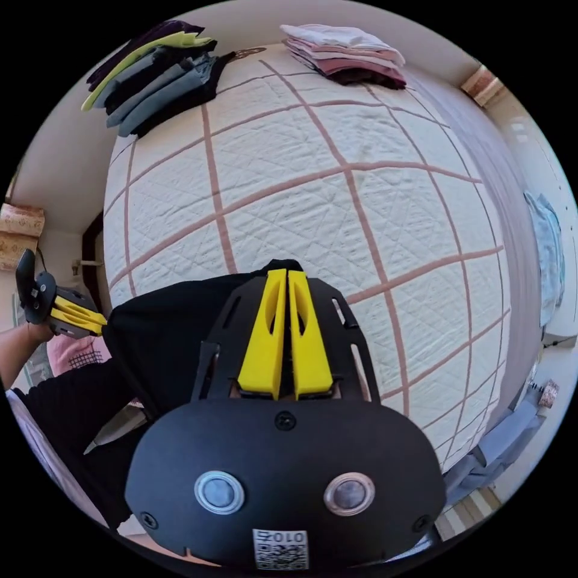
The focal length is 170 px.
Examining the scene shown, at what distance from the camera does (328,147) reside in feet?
0.628

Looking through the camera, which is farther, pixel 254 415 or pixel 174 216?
pixel 174 216

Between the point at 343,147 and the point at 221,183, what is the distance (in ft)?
0.625

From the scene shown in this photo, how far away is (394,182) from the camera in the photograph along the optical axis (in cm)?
19.4

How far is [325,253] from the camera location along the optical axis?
0.205 m

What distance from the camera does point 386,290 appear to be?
207mm

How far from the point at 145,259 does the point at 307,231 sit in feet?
0.827

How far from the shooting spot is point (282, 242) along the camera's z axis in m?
0.204

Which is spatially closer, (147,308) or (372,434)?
(372,434)

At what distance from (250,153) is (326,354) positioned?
10.94 inches

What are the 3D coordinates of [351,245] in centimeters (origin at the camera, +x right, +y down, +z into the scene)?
(7.9, -6.2, 20.4)

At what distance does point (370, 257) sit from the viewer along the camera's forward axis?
0.204 m

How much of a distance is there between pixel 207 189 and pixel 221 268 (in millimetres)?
124

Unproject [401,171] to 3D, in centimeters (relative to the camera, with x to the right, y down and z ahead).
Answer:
(18.0, -19.7, 19.2)

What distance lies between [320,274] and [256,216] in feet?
0.363

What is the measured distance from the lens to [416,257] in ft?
0.668

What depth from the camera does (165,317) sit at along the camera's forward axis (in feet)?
0.671

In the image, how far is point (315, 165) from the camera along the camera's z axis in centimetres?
19.5

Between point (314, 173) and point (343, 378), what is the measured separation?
9.53 inches

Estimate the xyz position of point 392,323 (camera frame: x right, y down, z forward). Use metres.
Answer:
(0.143, 0.040, 0.209)

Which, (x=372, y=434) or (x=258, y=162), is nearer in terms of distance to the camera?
(x=372, y=434)
